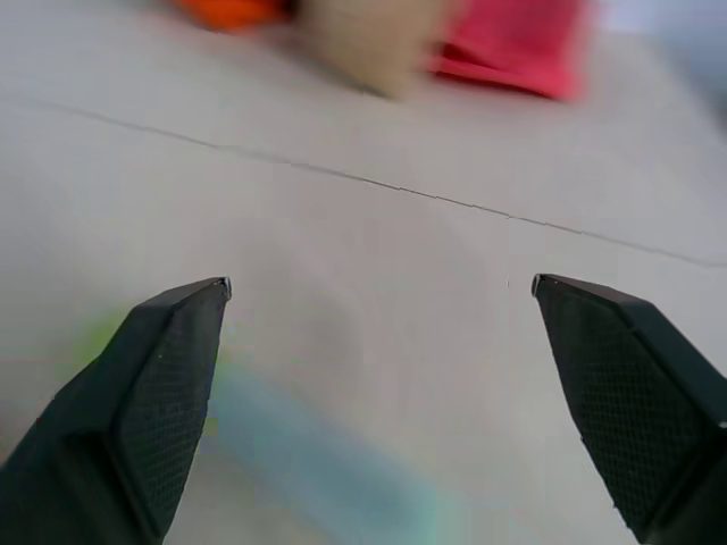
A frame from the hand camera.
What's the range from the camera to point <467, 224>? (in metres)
Roughly 0.230 m.
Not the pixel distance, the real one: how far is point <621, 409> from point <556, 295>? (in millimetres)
Roughly 30 mm.
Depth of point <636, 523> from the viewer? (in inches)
Roughly 2.6 in.
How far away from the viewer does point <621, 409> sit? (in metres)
Roughly 0.069 m.
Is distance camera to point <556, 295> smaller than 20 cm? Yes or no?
Yes.
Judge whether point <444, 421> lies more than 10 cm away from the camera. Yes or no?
Yes.
